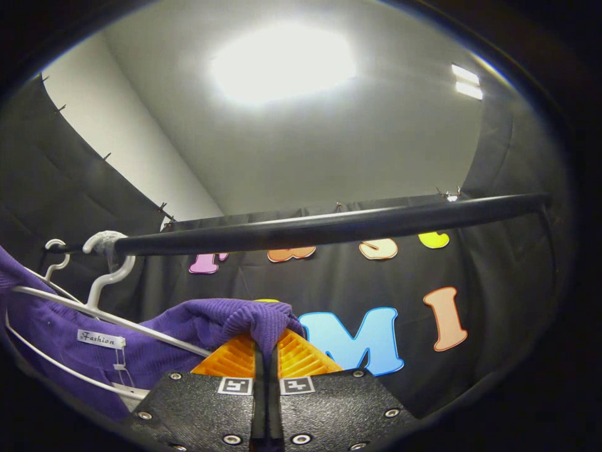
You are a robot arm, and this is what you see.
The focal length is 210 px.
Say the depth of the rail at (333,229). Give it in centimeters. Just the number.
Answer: 9.9
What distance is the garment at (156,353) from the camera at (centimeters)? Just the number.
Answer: 9.9
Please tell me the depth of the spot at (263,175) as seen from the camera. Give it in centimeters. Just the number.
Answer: 231.6
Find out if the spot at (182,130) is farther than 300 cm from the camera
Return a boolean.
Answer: False
